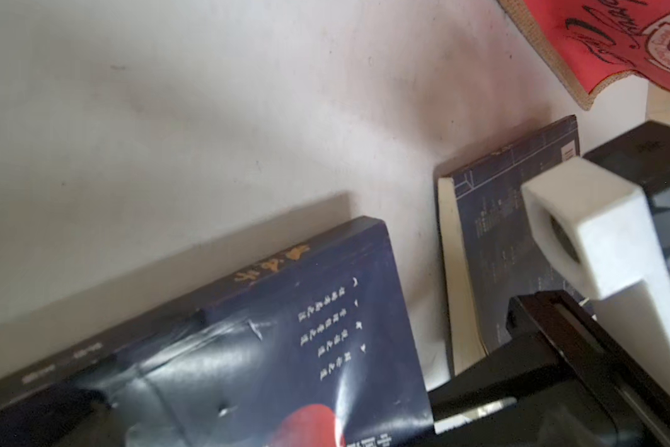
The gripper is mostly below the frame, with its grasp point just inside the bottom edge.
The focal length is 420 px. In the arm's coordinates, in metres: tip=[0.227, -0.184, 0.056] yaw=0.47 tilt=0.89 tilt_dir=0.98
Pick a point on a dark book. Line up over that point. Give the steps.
Dark book: at (183, 444)
Spot straight below the gripper: (245, 381)
Error right in the image ≈ -0.016 m
Error up in the image ≈ -0.010 m
Image right, in the arm's axes = (cos(yaw), sin(yaw)) = (cos(0.47), sin(0.47)) = (0.892, 0.453)
Image up, in the arm's axes = (-sin(yaw), cos(yaw)) = (-0.453, 0.892)
Move = error right × image right + error up × image up = -0.016 × (0.892, 0.453) + (-0.010) × (-0.453, 0.892) = (-0.010, -0.016) m
Goal = tip + move = (0.227, -0.184) + (-0.010, -0.016) = (0.217, -0.200) m
Distance to move = √((-0.010)² + (-0.016)²) = 0.019 m
Already lined up (within 0.02 m)? 0.019 < 0.02, so yes
